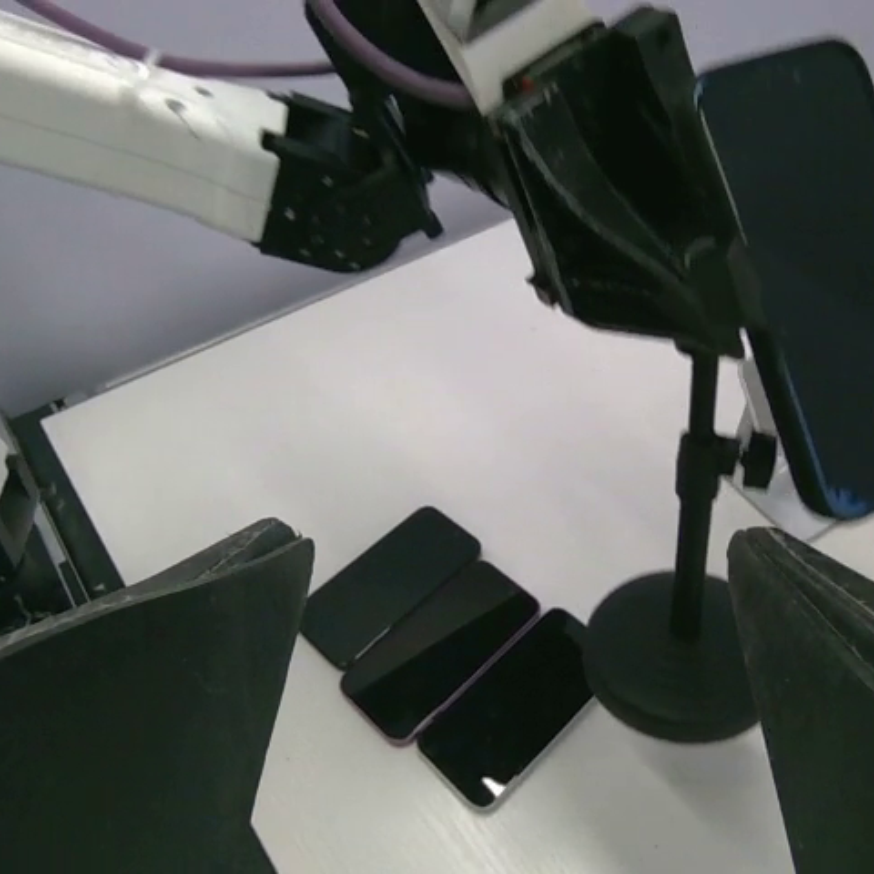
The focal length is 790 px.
[request] Is the gripper horizontally offset to the right of the black phone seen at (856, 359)? Yes or no?
[reply] No.
[request] Horizontally, is the phone stand seen at (663, 641) on the left of the gripper? Yes or no?
[reply] No.
[request] in terms of distance from the camera, is the phone stand seen at (663, 641) farther or closer than the black phone?
[reply] farther
[request] Using the black phone as the anchor, which vertical direction in the image is the phone stand seen at (663, 641)? Answer up or down.
[reply] down
